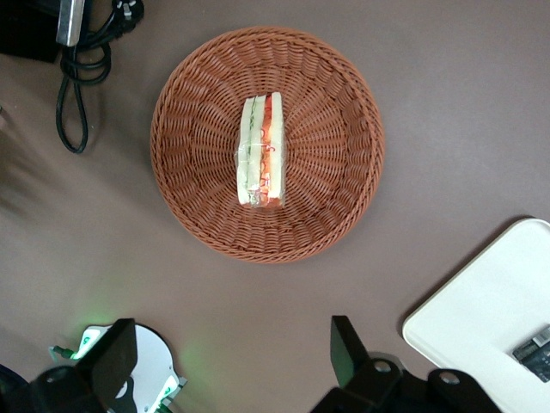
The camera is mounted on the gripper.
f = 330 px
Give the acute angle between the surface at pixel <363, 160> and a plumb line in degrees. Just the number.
27
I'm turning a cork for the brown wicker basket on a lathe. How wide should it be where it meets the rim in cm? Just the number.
27
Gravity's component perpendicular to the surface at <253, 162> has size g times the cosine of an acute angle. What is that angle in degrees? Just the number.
43
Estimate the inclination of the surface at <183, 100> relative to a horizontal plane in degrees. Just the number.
59
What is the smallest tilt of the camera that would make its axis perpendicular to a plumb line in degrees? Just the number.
73
